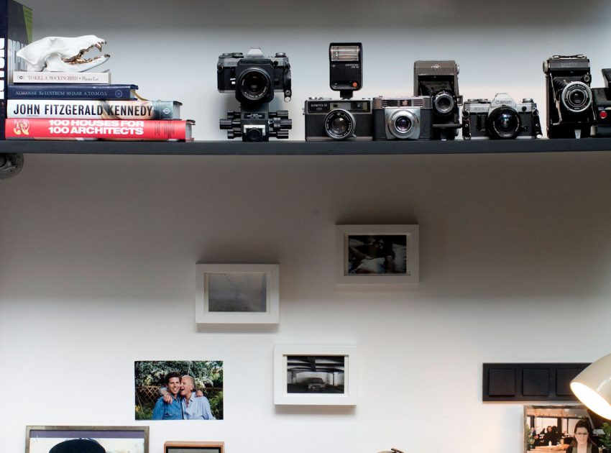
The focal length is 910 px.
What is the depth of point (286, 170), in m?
1.756
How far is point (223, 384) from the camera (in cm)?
177.9
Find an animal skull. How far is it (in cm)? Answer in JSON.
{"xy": [62, 54], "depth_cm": 158.7}
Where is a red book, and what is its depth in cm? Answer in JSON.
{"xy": [98, 129], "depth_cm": 153.6}
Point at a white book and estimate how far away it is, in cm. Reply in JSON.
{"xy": [60, 78], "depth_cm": 156.1}
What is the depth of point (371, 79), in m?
1.748
